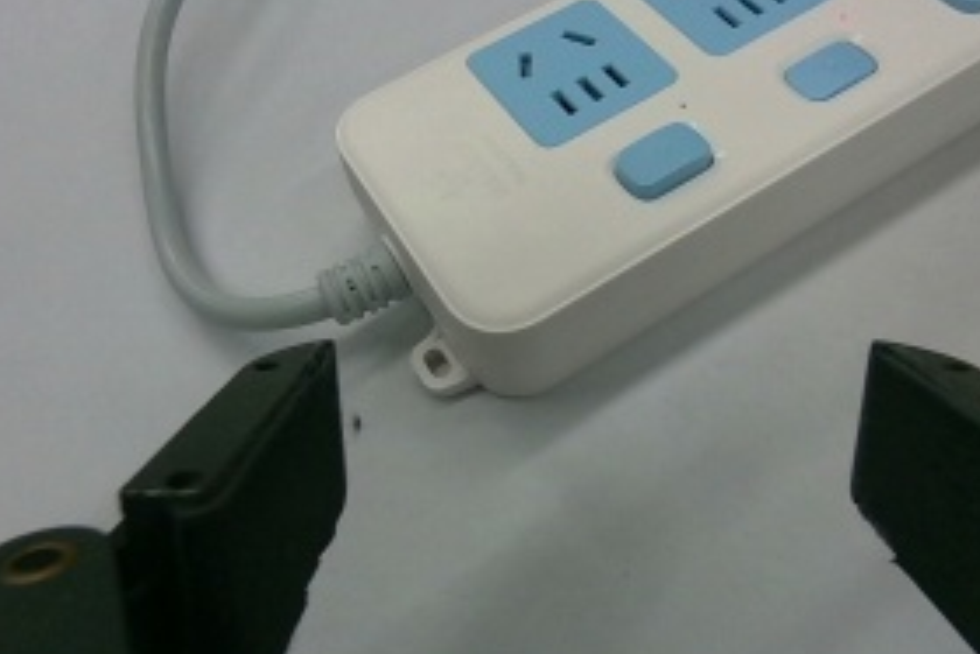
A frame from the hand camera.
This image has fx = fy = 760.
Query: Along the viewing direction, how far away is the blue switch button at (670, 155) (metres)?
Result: 0.145 metres.
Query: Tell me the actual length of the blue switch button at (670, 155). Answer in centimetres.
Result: 1.9 centimetres.
